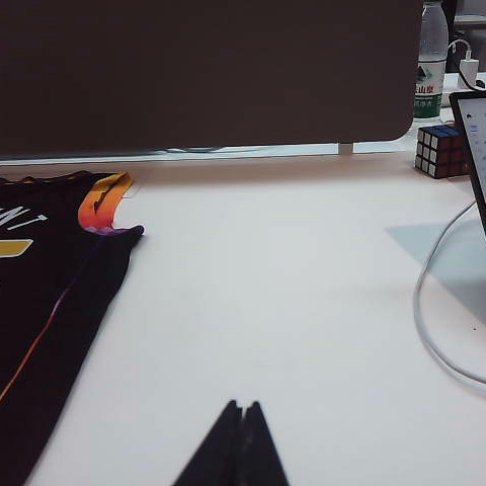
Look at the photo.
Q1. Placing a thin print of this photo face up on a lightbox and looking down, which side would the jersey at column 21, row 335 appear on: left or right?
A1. left

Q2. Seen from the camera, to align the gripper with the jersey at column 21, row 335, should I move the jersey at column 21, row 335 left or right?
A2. right

